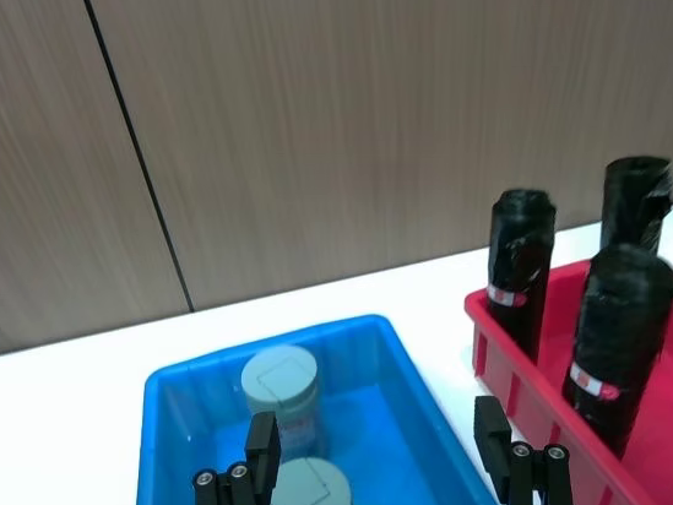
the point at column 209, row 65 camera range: 0.397 metres
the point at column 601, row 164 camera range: 0.548 metres
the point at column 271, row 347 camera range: 0.317 metres
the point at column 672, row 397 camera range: 0.348 metres
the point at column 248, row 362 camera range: 0.340 metres
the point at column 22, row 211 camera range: 0.413 metres
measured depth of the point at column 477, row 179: 0.515 metres
